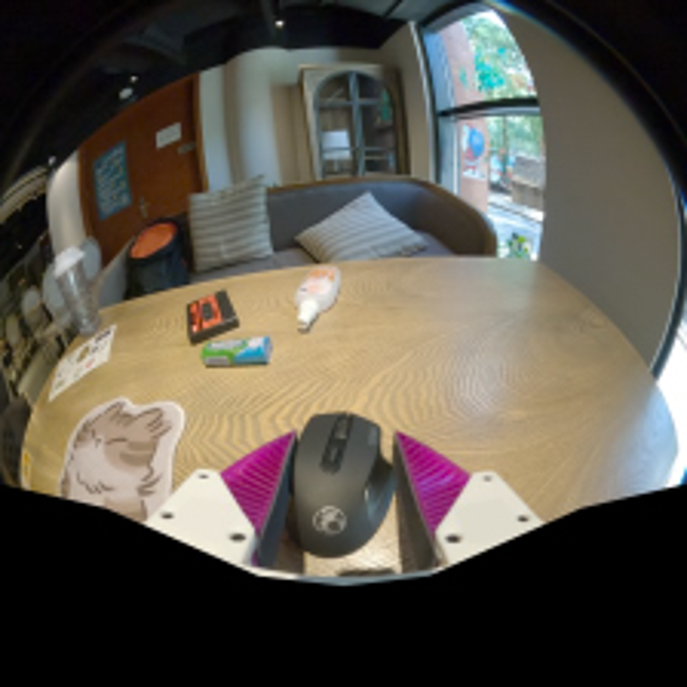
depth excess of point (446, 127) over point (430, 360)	1.11 metres.
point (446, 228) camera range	1.12 metres.
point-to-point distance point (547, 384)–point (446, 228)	1.10 metres.
